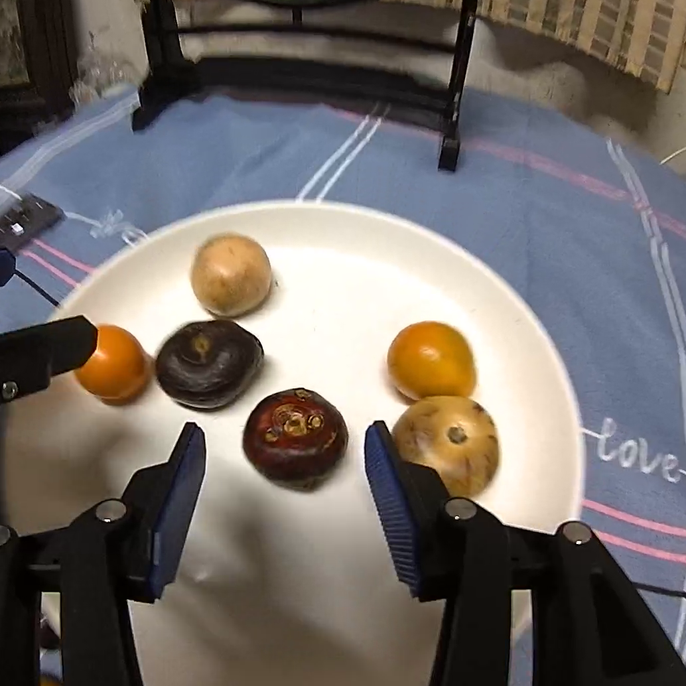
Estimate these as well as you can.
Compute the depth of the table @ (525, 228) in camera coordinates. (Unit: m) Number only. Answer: 0.269
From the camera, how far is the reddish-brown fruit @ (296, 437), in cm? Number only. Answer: 15.1
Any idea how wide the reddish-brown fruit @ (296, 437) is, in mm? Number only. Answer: 40
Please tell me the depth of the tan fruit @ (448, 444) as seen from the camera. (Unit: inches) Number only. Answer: 5.4
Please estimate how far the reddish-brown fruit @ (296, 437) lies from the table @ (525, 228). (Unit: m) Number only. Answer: 0.245
